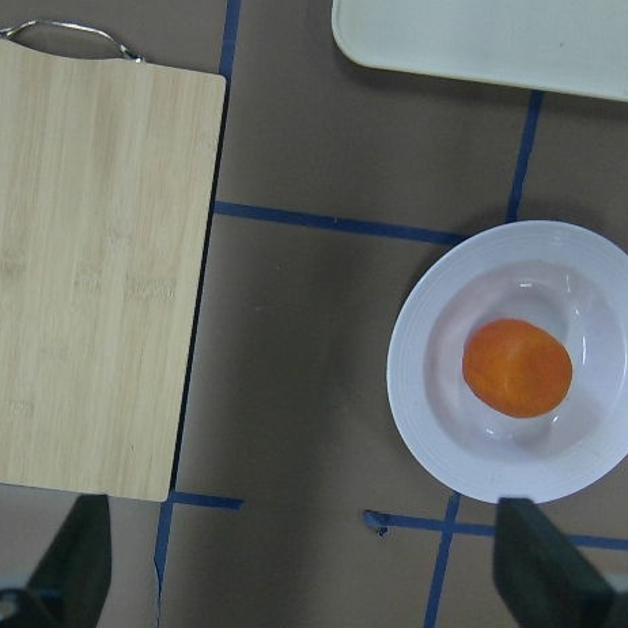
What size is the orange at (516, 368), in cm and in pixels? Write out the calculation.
True size ≈ 6.7 cm
Opposite edges: (496, 409), (537, 328)
Size in the image = sqrt((537 - 496)^2 + (409 - 328)^2) = 91 px
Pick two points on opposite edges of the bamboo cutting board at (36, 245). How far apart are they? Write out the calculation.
True size ≈ 33.2 cm
Opposite edges: (6, 481), (60, 58)
Size in the image = sqrt((60 - 6)^2 + (481 - 58)^2) = 426 px
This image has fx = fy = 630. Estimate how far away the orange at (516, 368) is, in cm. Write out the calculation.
Distance = focal length * true size / size in the image = 630 * 6.7 / 91 = 46.4 cm
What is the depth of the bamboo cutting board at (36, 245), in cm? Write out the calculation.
Distance = focal length * true size / size in the image = 630 * 33.2 / 426 = 49.1 cm
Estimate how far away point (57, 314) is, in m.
0.49
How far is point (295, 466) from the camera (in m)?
0.53
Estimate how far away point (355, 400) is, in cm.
52.0
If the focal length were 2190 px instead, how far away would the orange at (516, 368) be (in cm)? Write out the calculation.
Distance = focal length * true size / size in the image = 2190 * 6.7 / 91 = 161.2 cm
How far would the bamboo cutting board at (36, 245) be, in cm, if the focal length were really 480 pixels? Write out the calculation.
Distance = focal length * true size / size in the image = 480 * 33.2 / 426 = 37.4 cm
